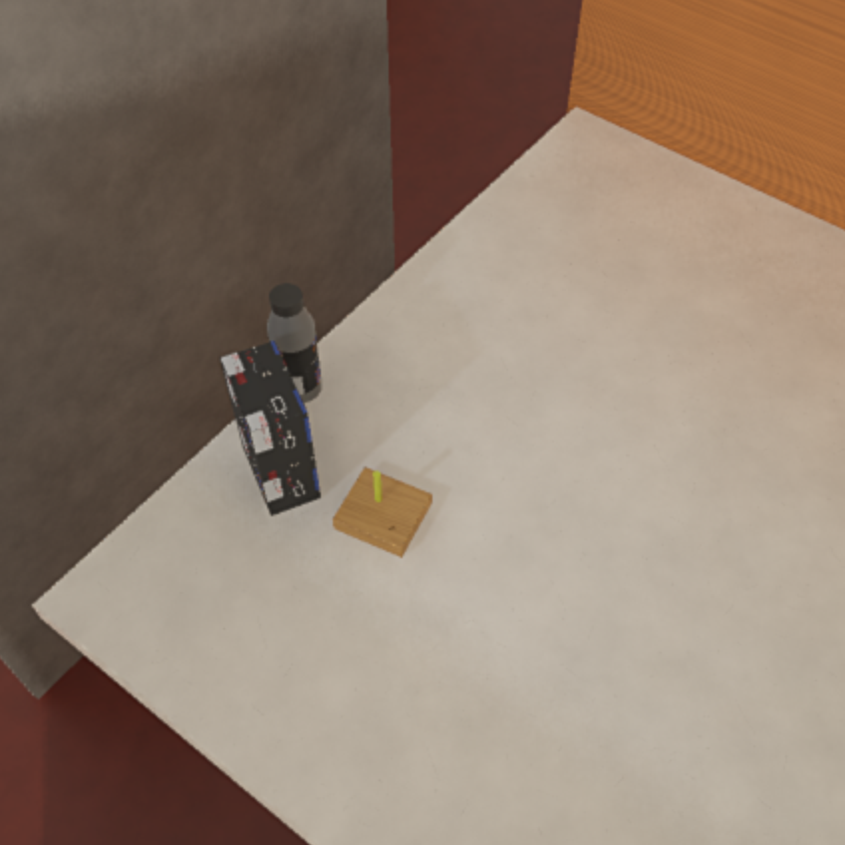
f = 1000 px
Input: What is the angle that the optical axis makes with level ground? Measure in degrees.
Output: 54°
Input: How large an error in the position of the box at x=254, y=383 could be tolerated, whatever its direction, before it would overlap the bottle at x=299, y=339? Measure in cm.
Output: 3.4cm
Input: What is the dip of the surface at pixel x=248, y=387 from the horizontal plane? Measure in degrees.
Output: 1°
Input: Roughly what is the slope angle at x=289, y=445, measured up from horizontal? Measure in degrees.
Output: 90°
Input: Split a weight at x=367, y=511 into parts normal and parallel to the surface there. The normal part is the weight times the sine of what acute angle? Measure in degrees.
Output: 89°
